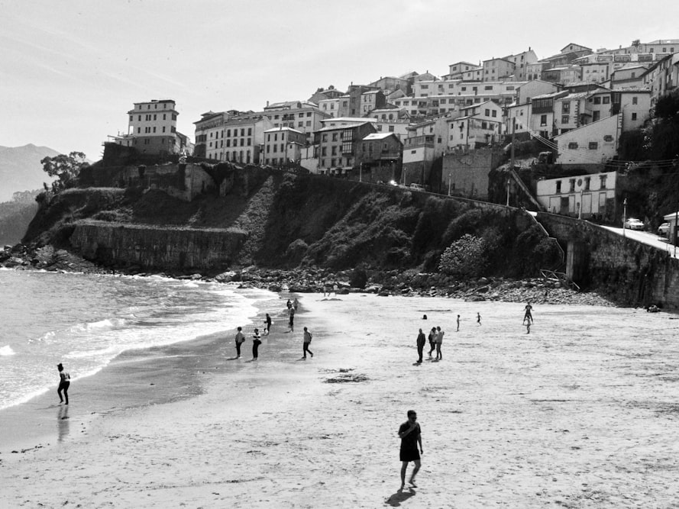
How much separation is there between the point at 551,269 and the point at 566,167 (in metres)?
18.3

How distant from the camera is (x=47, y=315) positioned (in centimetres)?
4451

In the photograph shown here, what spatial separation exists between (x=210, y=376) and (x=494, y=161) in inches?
2204

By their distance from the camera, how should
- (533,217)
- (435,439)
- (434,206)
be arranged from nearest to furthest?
(435,439), (533,217), (434,206)

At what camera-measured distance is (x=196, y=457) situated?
14.5 meters

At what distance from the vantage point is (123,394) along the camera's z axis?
21926mm

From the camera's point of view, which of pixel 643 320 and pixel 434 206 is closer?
pixel 643 320

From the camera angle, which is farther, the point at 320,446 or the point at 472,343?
the point at 472,343

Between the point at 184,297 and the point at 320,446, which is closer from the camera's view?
the point at 320,446

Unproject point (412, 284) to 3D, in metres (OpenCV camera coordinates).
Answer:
(7.18, 2.95, 63.81)

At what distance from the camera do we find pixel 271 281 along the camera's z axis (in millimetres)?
78443

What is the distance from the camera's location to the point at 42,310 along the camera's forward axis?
156 feet

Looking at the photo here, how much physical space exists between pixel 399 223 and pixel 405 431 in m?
63.0

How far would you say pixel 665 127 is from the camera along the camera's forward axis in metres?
59.3

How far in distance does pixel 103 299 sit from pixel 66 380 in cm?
3953

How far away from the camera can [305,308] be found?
169 ft

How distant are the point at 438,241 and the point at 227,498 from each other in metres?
57.8

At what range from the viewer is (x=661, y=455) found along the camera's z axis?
1282 cm

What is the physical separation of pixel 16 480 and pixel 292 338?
74.1ft

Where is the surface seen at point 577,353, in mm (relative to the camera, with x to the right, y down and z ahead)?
(9786, 4091, 26556)

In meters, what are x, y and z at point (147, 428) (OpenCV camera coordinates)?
(-5.19, 4.69, 17.38)

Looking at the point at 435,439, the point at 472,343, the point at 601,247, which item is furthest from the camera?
the point at 601,247

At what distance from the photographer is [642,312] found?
39832mm
